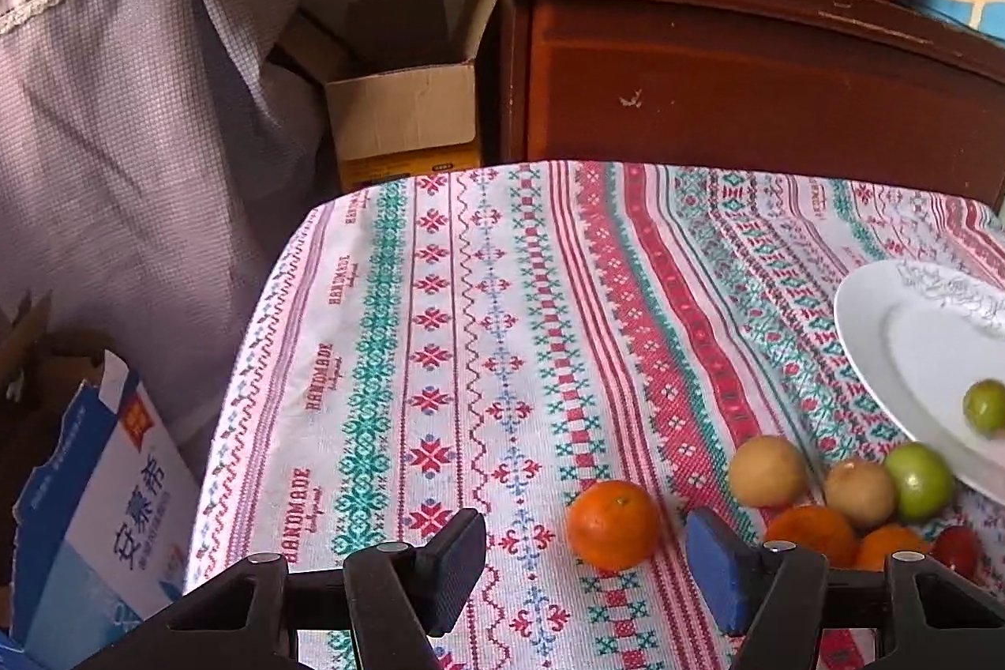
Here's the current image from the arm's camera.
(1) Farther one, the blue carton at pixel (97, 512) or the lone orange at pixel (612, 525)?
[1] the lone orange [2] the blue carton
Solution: 2
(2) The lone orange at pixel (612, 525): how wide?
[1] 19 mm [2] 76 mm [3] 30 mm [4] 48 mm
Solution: 3
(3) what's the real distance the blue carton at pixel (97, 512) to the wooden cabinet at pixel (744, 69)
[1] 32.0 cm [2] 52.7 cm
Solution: 2
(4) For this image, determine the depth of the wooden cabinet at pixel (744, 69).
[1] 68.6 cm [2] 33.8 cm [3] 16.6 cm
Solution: 2
